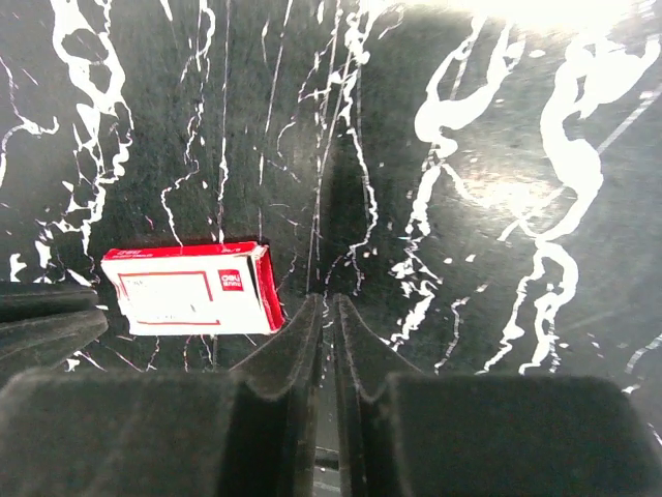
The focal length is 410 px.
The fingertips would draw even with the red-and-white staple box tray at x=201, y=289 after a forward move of 1.6 cm.
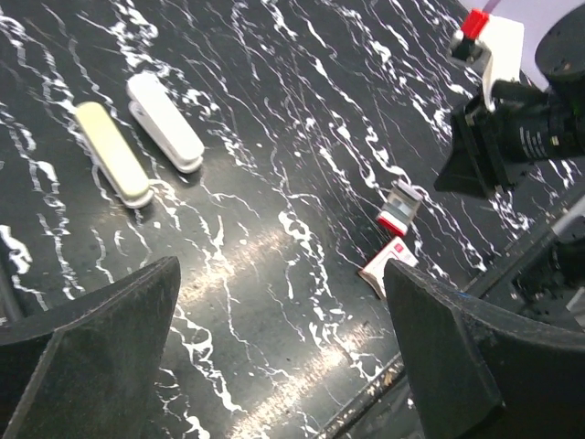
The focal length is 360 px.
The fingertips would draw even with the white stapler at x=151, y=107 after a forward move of 24.2 cm.
